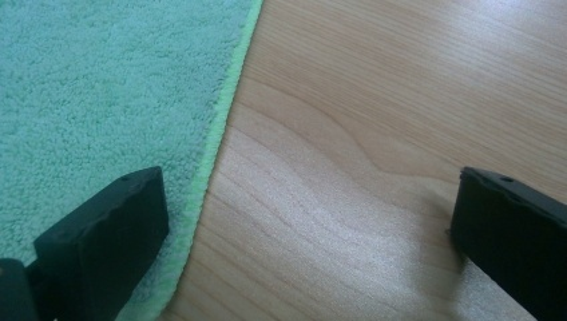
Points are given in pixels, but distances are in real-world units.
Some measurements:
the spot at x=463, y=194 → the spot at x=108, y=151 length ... 109 mm
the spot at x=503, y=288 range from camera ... 69 mm
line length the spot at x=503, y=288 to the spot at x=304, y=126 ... 76 mm
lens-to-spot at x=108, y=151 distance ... 96 mm
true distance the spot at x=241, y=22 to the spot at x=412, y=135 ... 92 mm
